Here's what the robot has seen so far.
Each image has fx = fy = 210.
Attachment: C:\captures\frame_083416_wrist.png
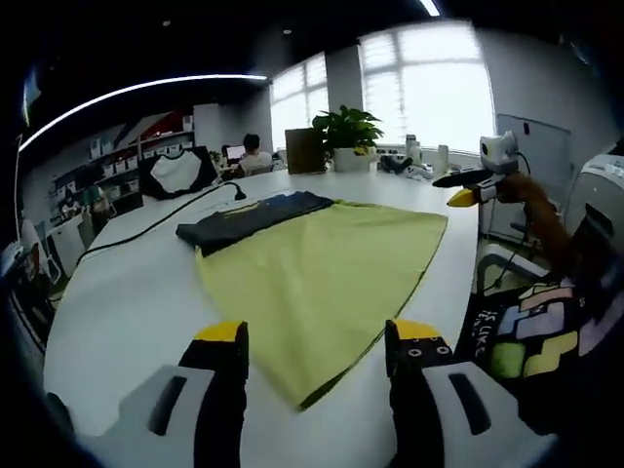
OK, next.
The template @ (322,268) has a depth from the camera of 22.4 cm.
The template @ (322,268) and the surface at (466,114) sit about 253.9 cm from each other.
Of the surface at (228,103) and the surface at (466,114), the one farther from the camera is the surface at (228,103).
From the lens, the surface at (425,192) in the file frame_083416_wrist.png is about 56.4 cm away.
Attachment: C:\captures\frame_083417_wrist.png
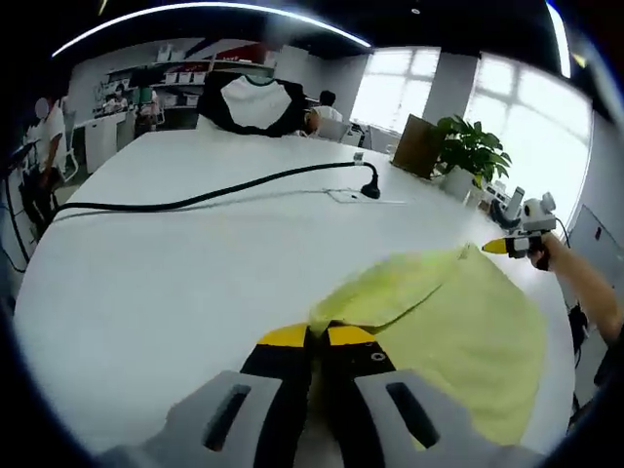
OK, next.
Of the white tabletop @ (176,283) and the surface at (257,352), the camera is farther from the white tabletop @ (176,283).
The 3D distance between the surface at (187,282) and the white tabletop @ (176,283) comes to 0.9 cm.
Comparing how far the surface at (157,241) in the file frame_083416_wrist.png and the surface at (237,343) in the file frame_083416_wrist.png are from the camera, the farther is the surface at (157,241) in the file frame_083416_wrist.png.
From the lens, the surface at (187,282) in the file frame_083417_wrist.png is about 12.3 cm away.
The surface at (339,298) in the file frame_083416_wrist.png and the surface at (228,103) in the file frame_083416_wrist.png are 603.3 cm apart.
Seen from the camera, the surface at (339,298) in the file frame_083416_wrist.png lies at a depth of 17.8 cm.
